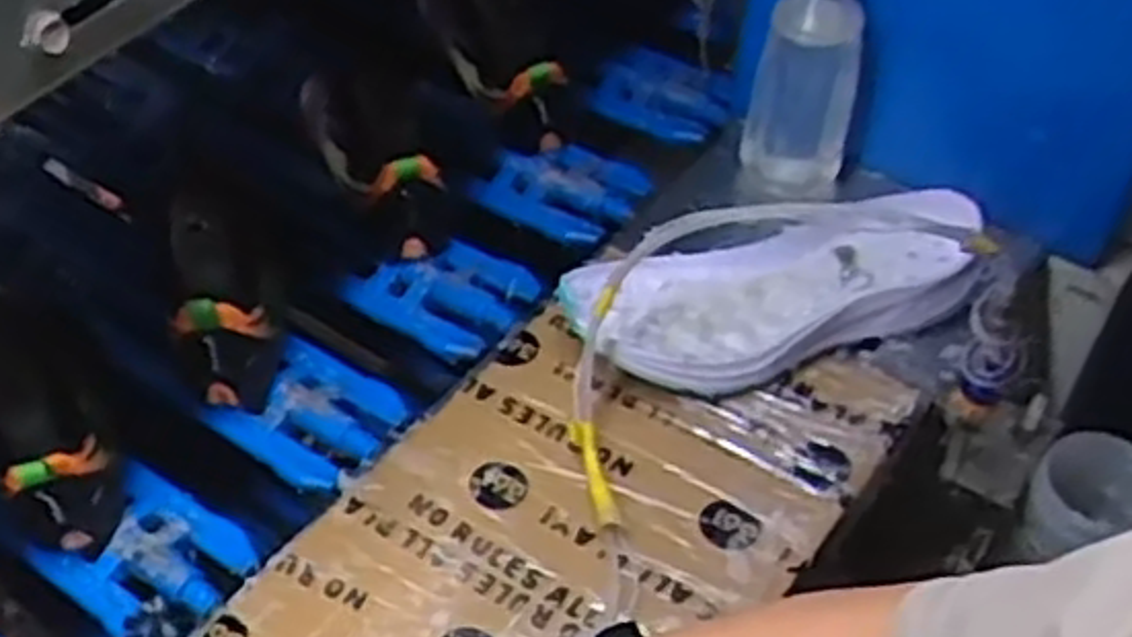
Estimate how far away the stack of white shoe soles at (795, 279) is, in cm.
79.8
